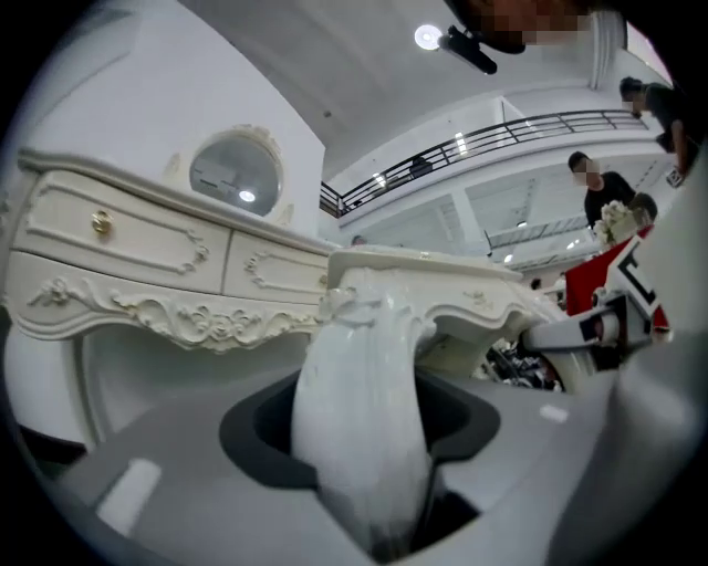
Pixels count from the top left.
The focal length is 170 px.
**Give me the depth of point (x=431, y=137).**
285 cm

**Going by depth from the camera, is point (x=253, y=219) the nearer one relative to point (x=370, y=223)? True or false?**
true

**Am I right that point (x=253, y=169) is closer to the camera than point (x=375, y=133), or not? True or false?**
true

**What distance separates point (x=447, y=189) from the camera?**
221 cm

**What's the range from the camera to point (x=418, y=145)?**
313 cm

